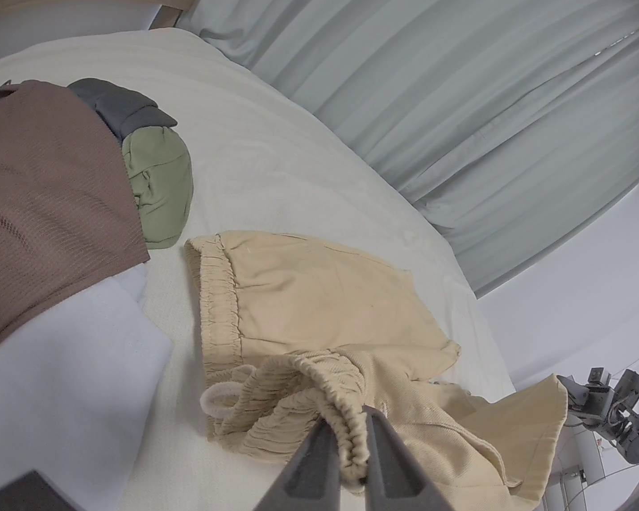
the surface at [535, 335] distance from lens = 53.8 in.
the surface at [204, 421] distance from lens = 5.0 in.
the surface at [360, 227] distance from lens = 20.1 in.
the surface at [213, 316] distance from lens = 6.5 in.
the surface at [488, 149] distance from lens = 40.5 in.
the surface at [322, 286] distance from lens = 9.6 in.
